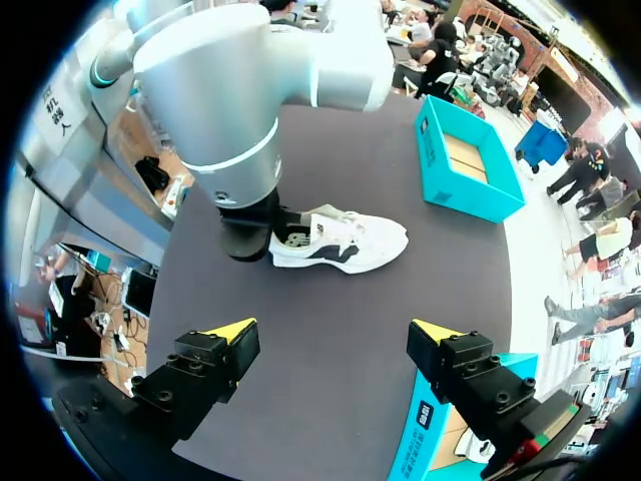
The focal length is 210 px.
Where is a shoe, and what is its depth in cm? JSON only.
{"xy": [355, 243], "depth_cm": 37.9}
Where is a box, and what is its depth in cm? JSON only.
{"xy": [491, 195], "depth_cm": 42.9}
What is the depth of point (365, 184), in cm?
52.5
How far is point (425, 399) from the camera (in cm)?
31.0
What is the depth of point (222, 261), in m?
0.423
